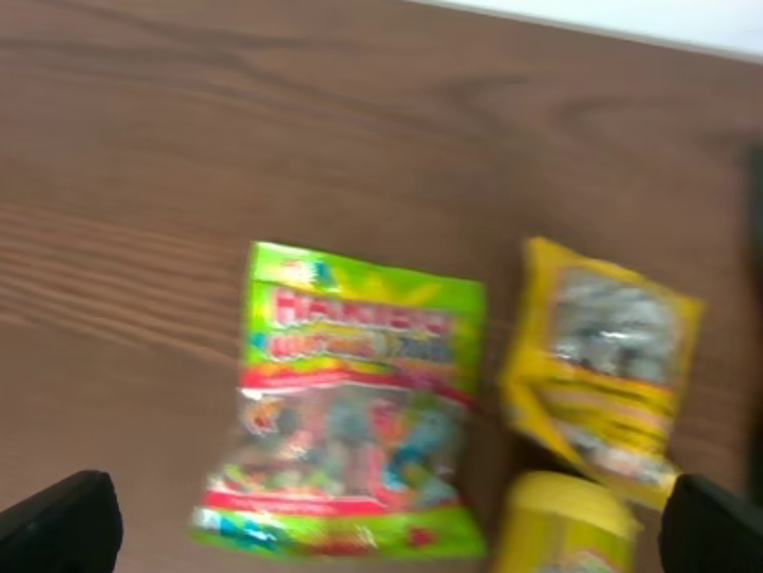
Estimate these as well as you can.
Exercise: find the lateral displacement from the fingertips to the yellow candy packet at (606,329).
right 12.4 cm
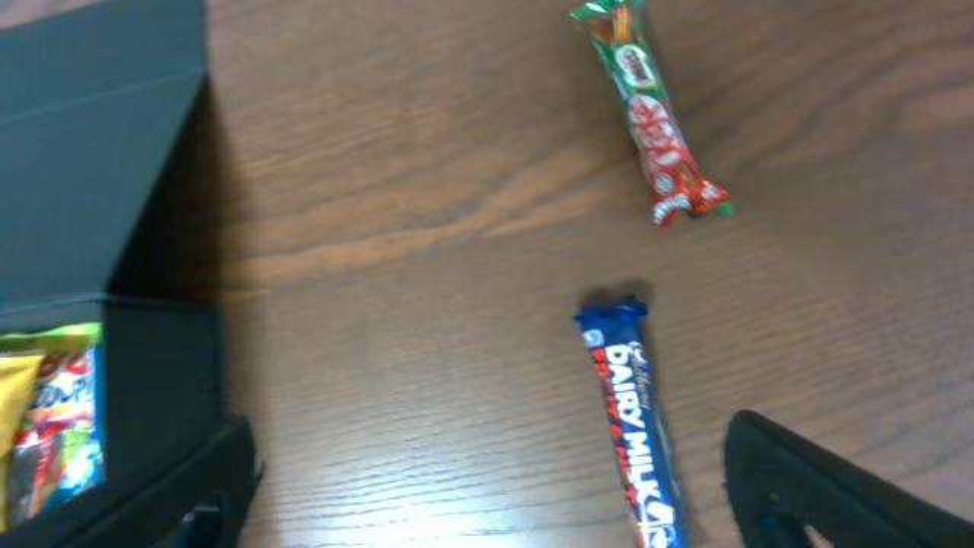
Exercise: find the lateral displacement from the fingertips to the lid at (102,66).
left 27.9 cm
